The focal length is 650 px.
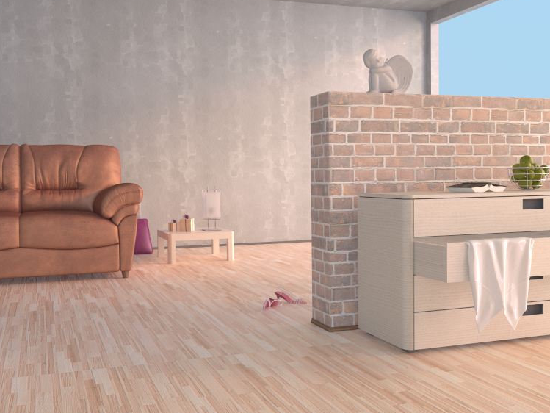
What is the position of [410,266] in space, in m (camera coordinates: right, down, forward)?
(0.52, 0.23, 2.49)

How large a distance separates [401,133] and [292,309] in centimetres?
107

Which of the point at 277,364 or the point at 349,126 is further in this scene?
the point at 349,126

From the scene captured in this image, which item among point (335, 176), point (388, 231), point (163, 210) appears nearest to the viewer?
point (388, 231)

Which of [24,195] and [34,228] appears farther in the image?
[24,195]

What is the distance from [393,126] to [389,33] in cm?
441

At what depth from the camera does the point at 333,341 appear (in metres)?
2.72

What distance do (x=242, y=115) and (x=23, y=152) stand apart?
2302 millimetres

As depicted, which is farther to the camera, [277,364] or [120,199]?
[120,199]

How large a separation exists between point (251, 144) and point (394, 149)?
3697 millimetres

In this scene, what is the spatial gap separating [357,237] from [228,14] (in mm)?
4141

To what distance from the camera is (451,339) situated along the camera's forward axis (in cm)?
256

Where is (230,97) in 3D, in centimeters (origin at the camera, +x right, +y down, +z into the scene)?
(-44, -109, 646)

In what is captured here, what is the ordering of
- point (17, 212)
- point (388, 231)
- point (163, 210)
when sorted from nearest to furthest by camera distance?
point (388, 231), point (17, 212), point (163, 210)

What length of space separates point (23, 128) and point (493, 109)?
426 cm

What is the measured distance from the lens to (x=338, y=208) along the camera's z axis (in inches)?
113

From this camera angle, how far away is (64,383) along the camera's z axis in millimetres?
2193

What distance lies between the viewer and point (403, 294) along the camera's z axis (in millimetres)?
2508

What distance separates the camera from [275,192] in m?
6.67

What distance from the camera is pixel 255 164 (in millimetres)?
6581

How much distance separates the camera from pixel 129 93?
6.12 metres

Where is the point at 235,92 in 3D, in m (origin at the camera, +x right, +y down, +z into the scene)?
(-0.40, -1.13, 6.48)

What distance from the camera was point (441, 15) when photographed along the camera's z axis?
692 centimetres
